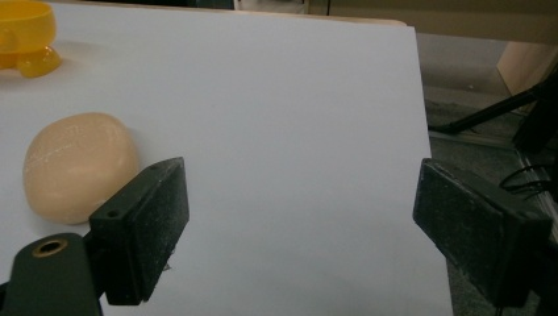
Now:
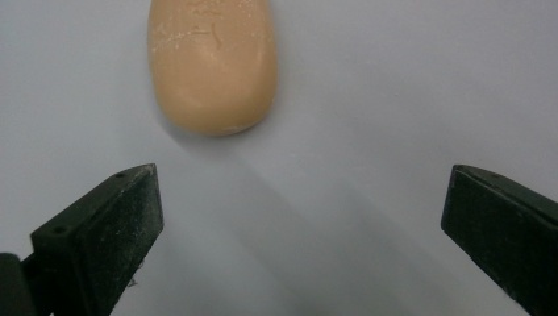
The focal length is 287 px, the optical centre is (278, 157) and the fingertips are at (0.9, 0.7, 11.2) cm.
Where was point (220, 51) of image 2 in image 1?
[82, 153]
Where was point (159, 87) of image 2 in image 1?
[29, 192]
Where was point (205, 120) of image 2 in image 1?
[72, 202]
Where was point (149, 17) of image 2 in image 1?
[26, 154]
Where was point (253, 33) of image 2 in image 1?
[110, 139]
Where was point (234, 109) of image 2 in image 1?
[98, 187]
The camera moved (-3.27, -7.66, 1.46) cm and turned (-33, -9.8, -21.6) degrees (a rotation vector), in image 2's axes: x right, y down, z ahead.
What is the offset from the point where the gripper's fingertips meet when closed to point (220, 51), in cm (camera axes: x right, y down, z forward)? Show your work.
In image 1: (82, 153)
Lens distortion: small
With the camera's turn undone = (82, 153) rotated by (33, 9.8, 21.6) degrees = (157, -104)
Disparity in y = -104 - 51 = -155 px
Pixels from centre = -104 - 157 = -261 px
Depth = (focal length · move down - pixels from centre · move ahead) / disparity = (287 · (-7.66) - (-261) · 1.46) / (-155) = (-2198.42 - (-381.06)) / (-155) = -1817.36 / (-155) = 11.7 cm
Right of the camera = (x - centre x) · depth / focal length = (220 - 278) · 11.7 / 287 = -2.4 cm
Down from the camera = (y - centre y) · depth / focal length = (51 - 157) · 11.7 / 287 = -4.3 cm
From the fingertips = (right, down, depth) - fingertips = (-2.4, -4.3, 11.7) - (0.9, 0.7, 11.2) = (-3.3, -5.0, 0.5) cm
If I closed now, would that point be between the fingertips? no
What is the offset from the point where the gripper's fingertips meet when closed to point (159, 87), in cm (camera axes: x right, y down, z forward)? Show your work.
In image 1: (29, 192)
Lens distortion: small
With the camera's turn undone = (29, 192) rotated by (33, 9.8, 21.6) degrees = (104, -70)
Disparity in y = -70 - 87 = -157 px
Pixels from centre = -70 - 157 = -227 px
Depth = (focal length · move down - pixels from centre · move ahead) / disparity = (287 · (-7.66) - (-227) · 1.46) / (-157) = (-2198.42 - (-331.42)) / (-157) = -1867 / (-157) = 11.9 cm
Right of the camera = (x - centre x) · depth / focal length = (159 - 278) · 11.9 / 287 = -4.9 cm
Down from the camera = (y - centre y) · depth / focal length = (87 - 157) · 11.9 / 287 = -2.9 cm
From the fingertips = (right, down, depth) - fingertips = (-4.9, -2.9, 11.9) - (0.9, 0.7, 11.2) = (-5.8, -3.6, 0.7) cm
If I closed now, would that point be between the fingertips? no
